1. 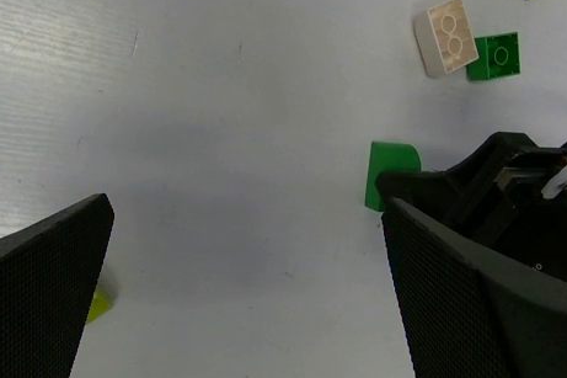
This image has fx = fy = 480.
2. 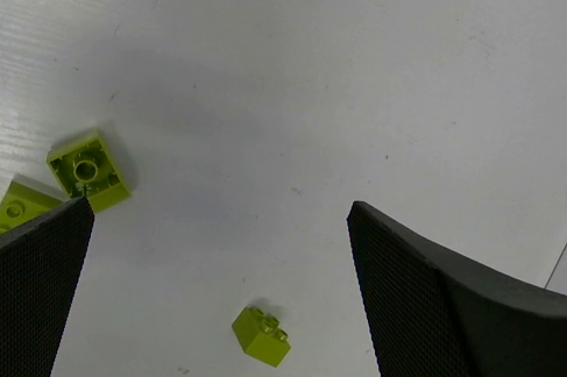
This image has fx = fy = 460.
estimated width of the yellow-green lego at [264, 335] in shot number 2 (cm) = 4.5
